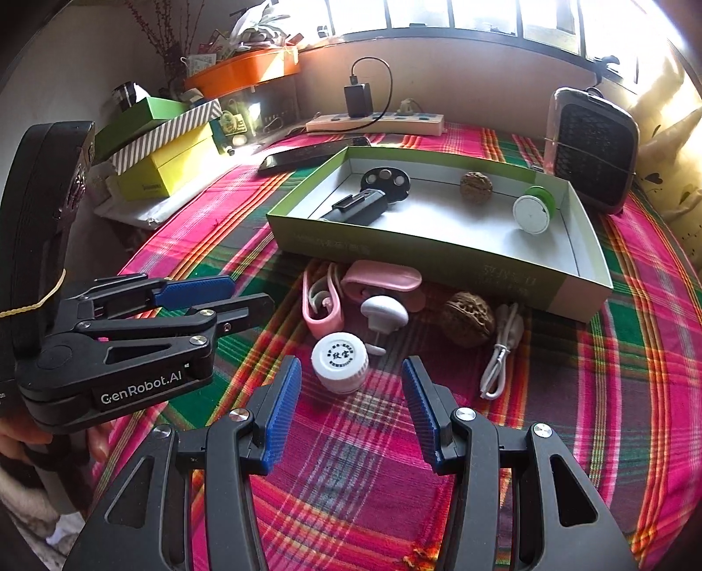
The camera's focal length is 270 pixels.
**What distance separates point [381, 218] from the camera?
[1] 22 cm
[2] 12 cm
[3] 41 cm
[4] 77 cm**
1

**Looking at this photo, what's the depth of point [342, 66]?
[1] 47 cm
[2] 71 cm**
1

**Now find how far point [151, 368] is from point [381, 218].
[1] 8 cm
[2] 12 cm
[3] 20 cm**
3

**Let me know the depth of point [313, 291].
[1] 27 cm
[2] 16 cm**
2

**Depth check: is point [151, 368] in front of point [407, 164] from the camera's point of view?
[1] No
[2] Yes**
2

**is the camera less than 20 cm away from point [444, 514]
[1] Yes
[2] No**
1

